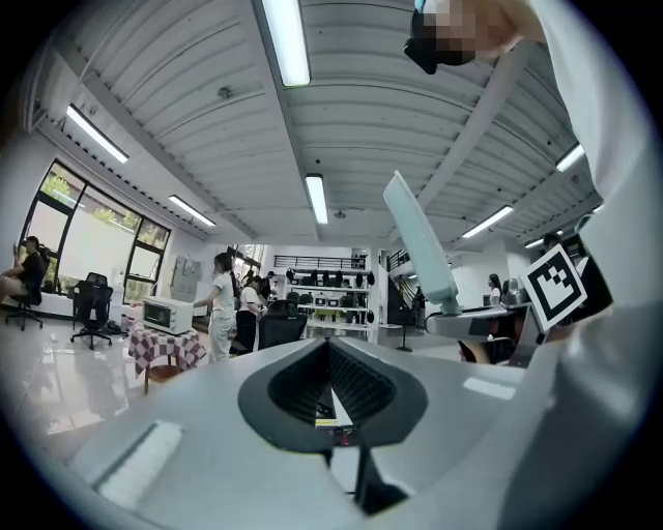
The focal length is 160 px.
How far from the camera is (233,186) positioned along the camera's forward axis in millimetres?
2351

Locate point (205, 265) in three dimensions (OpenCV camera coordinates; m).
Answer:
(-4.076, 0.086, 4.337)

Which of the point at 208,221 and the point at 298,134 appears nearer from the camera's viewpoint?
the point at 298,134

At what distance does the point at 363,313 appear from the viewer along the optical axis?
3592 mm

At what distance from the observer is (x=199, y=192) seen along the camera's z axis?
7.278ft

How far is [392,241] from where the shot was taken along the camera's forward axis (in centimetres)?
398.0

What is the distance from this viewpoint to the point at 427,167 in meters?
1.770

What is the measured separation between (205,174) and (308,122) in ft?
6.277

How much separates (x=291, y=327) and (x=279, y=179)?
216.0 cm

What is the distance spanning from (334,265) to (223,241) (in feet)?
13.123

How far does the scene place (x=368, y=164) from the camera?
1.890 m

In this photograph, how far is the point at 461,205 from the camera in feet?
7.956

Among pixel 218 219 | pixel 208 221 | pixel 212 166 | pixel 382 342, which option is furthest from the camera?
pixel 382 342

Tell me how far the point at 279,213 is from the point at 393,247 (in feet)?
9.985

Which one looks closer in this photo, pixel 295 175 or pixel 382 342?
pixel 295 175

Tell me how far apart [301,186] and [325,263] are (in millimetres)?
4207

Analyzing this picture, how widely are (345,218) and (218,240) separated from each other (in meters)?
3.928

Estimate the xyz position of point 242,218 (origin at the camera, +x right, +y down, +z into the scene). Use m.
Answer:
(-2.143, -1.083, 3.483)

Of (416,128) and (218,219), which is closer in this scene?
(416,128)

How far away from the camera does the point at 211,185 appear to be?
7.382 feet

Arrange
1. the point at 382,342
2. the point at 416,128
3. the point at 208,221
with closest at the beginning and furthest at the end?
the point at 416,128 → the point at 208,221 → the point at 382,342

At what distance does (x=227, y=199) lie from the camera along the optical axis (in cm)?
268.3

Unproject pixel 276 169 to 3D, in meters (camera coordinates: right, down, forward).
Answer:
(-0.791, -1.373, 2.023)
